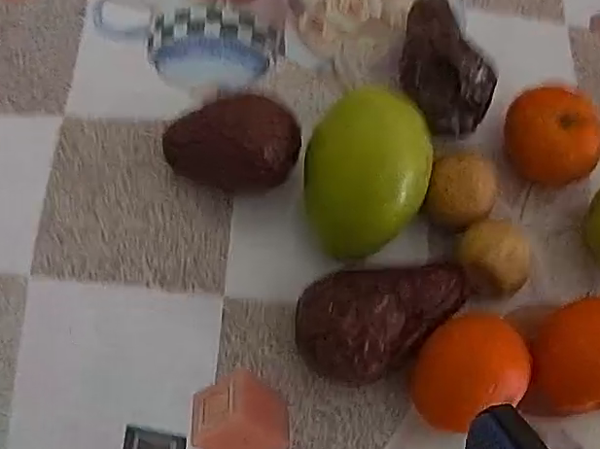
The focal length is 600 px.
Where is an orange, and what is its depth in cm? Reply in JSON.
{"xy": [476, 362], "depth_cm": 15.1}
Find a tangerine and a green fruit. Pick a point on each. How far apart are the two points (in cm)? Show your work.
Tangerine: pixel (556, 130), depth ~ 17.4 cm
Green fruit: pixel (368, 153), depth ~ 17.1 cm
Difference across the image ~ 7.0 cm
Depth difference = 17.4 - 17.1 = 0.3 cm
Distance = sqrt(difference across the image**2 + depth difference**2) = sqrt(7.0**2 + 0.3**2) = 7.0 cm
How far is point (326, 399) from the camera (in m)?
0.182
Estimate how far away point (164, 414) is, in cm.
18.5
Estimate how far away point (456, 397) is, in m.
0.152
